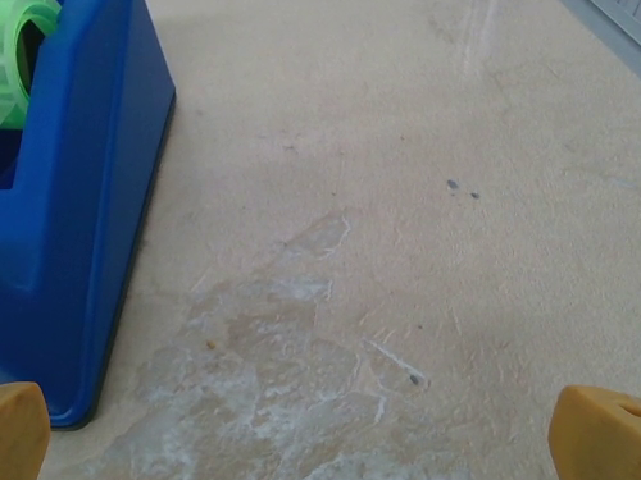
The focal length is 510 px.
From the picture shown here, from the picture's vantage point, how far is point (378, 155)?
0.207 m

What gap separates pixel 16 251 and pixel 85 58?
63mm

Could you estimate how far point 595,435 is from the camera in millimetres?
84

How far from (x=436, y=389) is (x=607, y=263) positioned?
3.02 inches

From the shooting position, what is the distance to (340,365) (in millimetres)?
156

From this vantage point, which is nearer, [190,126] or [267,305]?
[267,305]

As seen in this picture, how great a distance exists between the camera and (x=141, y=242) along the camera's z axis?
183 mm

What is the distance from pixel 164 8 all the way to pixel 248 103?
0.102m

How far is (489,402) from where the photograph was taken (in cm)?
14.9

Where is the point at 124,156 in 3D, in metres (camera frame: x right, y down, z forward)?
(-0.067, -0.028, 0.168)

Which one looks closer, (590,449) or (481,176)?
(590,449)

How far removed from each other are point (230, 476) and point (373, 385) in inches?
1.89

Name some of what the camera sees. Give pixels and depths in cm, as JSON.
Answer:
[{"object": "tape dispenser", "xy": [14, 179], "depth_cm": 13.0}]

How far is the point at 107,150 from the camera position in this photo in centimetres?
15.7

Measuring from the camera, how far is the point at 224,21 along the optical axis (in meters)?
0.268

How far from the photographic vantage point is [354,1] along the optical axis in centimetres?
27.6

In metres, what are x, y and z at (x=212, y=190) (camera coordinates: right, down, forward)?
(-0.043, -0.020, 0.198)

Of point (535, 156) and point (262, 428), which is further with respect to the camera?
point (535, 156)
